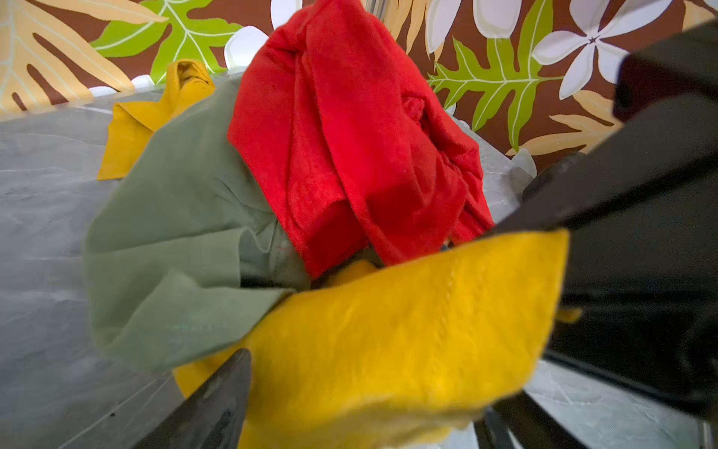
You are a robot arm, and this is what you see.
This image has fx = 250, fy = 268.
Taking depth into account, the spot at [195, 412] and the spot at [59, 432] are 18 cm apart.
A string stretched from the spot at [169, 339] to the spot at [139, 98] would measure 35 cm.
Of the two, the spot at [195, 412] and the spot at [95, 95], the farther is the spot at [95, 95].
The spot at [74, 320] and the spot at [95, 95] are 29 cm apart.
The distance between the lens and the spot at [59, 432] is 15 cm.
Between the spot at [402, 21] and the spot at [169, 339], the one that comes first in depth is the spot at [169, 339].
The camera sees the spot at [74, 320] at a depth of 18 cm.
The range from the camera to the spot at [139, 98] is 31 cm.
